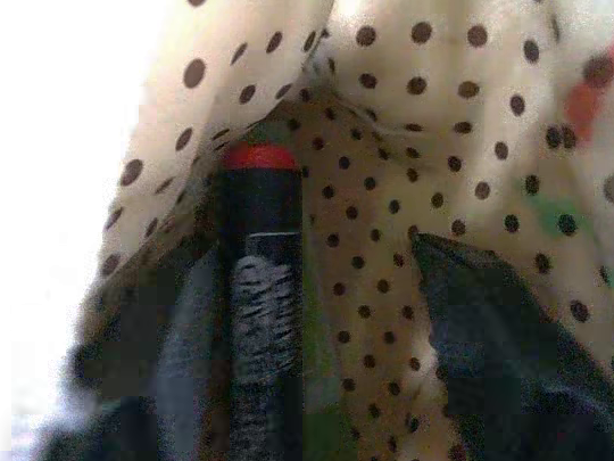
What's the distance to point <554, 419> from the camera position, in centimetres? 6.3
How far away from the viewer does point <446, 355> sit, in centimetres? 8.9
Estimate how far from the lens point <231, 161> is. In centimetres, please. 9.4
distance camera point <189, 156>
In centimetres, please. 7.8
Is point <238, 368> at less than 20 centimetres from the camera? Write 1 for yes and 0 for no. 1
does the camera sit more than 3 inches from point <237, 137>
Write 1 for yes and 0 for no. 1
